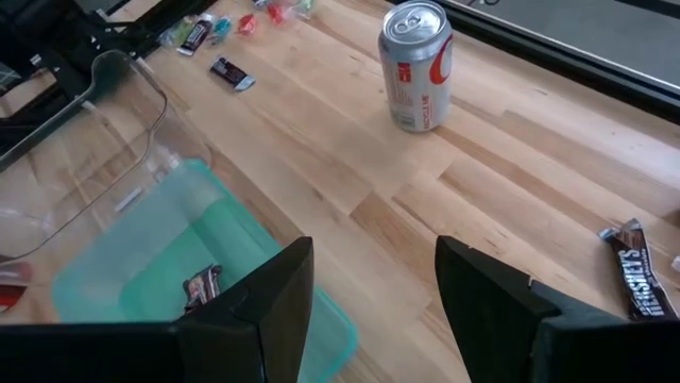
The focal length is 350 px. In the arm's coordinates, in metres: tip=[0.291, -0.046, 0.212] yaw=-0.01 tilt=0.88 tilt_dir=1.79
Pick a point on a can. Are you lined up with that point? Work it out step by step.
Can: at (417, 35)
Spot straight below the gripper: (427, 330)
Gap right in the image ≈ 0.023 m, ignoring height (the point only appears left of the landing spot because of the viewpoint)
Gap up in the image ≈ 0.215 m
Image right, in the arm's axes = (cos(yaw), sin(yaw)) = (cos(-0.01), sin(-0.01)) = (1.000, -0.010)
Image up, in the arm's axes = (-sin(yaw), cos(yaw)) = (0.010, 1.000)
Move = gap right × image right + gap up × image up = 0.023 × (1.000, -0.010) + 0.215 × (0.010, 1.000) = (0.025, 0.215) m
Goal = tip + move = (0.291, -0.046) + (0.025, 0.215) = (0.316, 0.169) m
Distance to move = √(0.025² + 0.215²) = 0.216 m
Lined up (within 0.02 m)? 0.216 ≥ 0.02, so no
